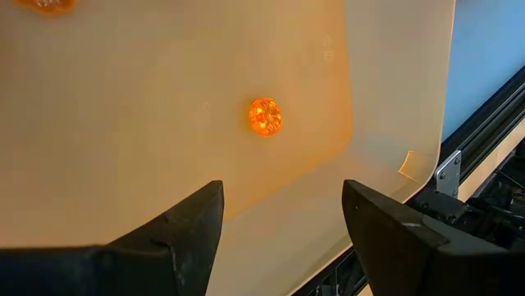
After a 10cm push forward along its pointing axis, is the end effector still shy of the glittery orange bead at pixel <264, 116>? Answer in JSON. Answer: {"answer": false}
